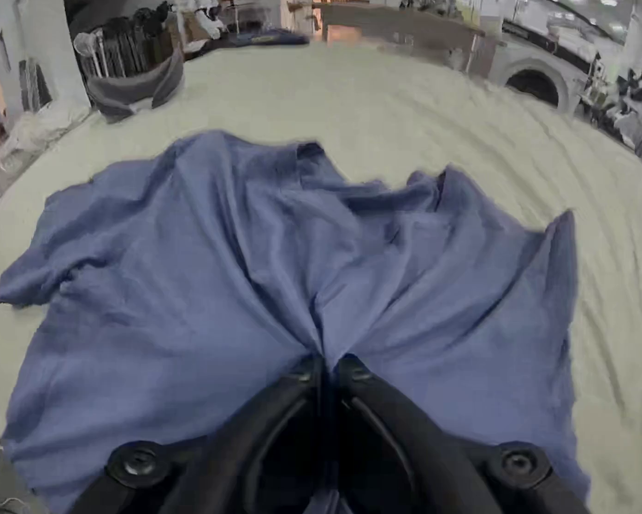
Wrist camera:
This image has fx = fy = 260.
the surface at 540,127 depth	38.5 centimeters.
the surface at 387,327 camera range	15.4 centimeters.
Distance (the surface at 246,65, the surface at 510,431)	68.1 centimeters.
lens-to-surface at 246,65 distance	44.7 centimeters.
